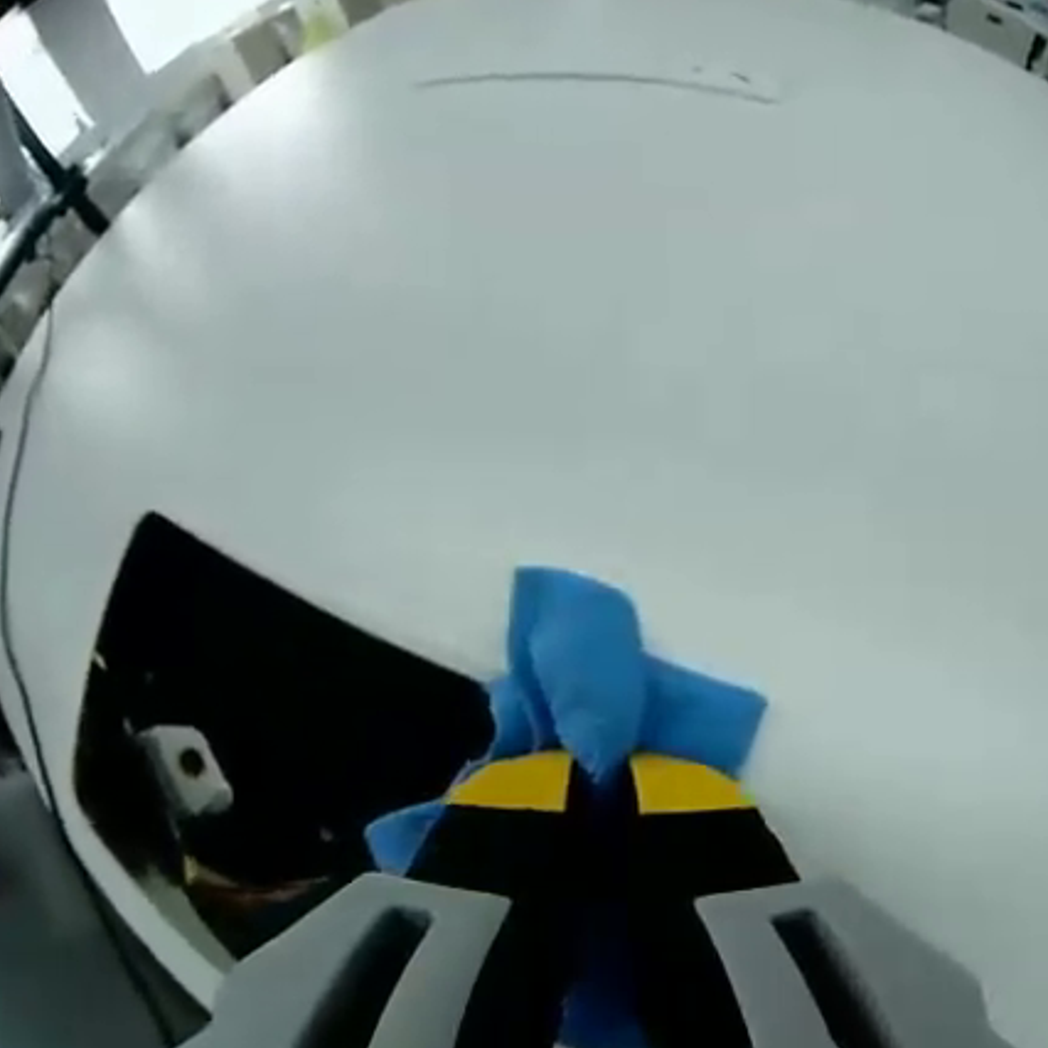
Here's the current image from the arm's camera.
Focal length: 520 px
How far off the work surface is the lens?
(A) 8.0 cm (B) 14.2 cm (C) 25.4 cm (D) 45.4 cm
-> B
